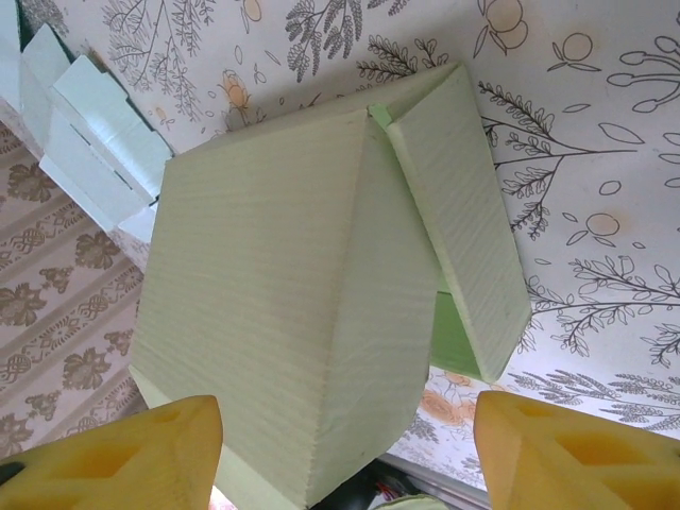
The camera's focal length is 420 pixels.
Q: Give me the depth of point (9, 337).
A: Approx. 62.0 centimetres
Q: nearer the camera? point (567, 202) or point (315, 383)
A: Point (315, 383)
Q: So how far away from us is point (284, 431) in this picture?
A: Approx. 10.7 centimetres
